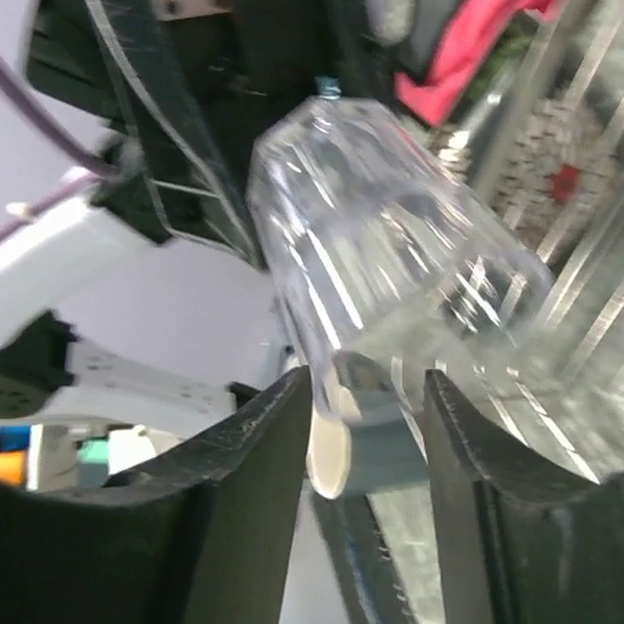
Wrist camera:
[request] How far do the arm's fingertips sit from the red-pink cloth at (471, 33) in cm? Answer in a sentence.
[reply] From the end effector fingertips to the red-pink cloth it is 42.1 centimeters.
